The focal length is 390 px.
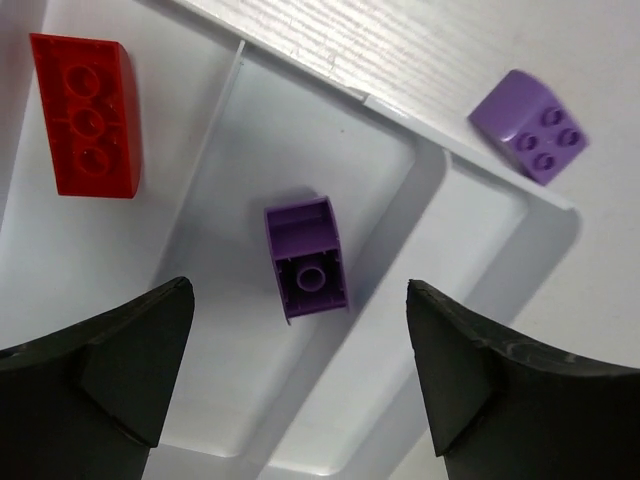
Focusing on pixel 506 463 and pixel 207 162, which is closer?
pixel 506 463

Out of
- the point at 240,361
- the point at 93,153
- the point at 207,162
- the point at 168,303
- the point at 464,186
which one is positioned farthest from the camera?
the point at 240,361

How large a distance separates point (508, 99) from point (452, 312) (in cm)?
14.3

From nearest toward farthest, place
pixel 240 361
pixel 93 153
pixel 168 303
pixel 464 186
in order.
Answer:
1. pixel 168 303
2. pixel 93 153
3. pixel 464 186
4. pixel 240 361

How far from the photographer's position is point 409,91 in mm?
198

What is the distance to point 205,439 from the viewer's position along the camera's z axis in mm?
280

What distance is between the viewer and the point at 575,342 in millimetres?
290

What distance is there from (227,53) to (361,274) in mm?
131

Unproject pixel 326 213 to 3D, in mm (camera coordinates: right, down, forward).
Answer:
(7, -14, 189)

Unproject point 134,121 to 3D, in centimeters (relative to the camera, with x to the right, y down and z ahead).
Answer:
(-8.0, -5.5, 17.5)

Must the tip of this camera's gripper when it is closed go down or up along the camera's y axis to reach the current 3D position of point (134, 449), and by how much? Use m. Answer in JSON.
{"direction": "down", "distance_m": 0.037}

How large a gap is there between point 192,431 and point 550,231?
0.264 meters

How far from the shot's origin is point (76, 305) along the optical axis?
22.3 centimetres

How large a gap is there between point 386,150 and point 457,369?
0.446 ft

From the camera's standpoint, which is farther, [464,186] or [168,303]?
[464,186]

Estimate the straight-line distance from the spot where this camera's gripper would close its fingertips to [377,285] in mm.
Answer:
65

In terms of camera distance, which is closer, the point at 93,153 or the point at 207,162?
the point at 93,153

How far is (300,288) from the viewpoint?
0.624 ft

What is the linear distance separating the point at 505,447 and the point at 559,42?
20.7cm

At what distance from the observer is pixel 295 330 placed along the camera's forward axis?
24.9 cm

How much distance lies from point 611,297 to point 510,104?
17.6 cm

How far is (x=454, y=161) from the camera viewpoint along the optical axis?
215 millimetres

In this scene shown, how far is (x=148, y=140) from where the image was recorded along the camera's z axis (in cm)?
18.9

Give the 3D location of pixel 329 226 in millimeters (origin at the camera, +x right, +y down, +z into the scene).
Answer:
(8, -8, 185)

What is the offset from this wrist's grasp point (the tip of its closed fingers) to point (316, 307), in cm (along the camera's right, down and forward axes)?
(0.7, 1.4, 4.0)

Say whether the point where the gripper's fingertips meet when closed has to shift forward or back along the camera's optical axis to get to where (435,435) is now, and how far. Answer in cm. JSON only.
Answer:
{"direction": "back", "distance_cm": 3.5}

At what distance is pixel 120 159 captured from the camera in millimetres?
173
